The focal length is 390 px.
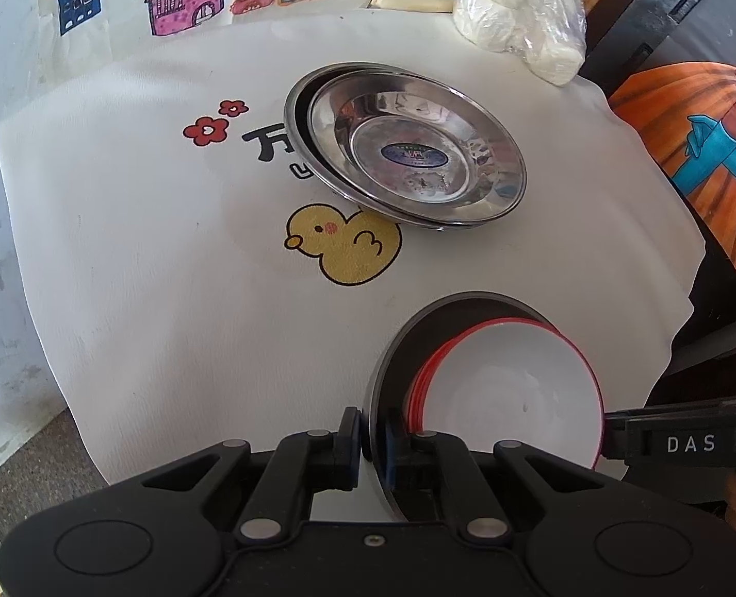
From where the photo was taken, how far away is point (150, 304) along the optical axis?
0.176 meters

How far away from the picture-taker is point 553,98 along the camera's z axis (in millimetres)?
428

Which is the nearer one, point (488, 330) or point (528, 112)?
point (488, 330)

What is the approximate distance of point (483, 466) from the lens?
0.293ft

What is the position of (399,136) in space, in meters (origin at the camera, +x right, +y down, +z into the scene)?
(0.023, -0.121, 0.269)

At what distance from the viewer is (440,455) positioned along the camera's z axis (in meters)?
0.088

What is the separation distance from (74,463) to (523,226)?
0.906 meters

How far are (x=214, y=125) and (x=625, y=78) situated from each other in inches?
34.85

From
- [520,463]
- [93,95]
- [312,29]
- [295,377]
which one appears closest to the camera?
[520,463]

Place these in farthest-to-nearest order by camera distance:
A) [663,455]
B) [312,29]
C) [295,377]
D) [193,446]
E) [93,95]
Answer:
1. [312,29]
2. [93,95]
3. [295,377]
4. [193,446]
5. [663,455]

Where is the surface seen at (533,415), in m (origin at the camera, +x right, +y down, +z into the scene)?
(0.071, 0.050, 0.150)

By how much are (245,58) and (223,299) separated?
22.7 centimetres

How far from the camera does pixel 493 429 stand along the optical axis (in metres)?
0.145

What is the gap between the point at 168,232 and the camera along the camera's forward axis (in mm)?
195

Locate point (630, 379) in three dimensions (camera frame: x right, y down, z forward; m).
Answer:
(0.216, 0.063, 0.259)

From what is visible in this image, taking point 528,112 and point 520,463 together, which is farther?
point 528,112

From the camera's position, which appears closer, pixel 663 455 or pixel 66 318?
pixel 663 455

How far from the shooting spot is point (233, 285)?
195 mm

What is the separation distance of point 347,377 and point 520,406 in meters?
0.087

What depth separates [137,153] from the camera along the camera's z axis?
20.9 cm

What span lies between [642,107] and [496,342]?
0.899m

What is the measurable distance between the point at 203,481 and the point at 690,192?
1.081 meters

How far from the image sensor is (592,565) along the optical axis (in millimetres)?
42
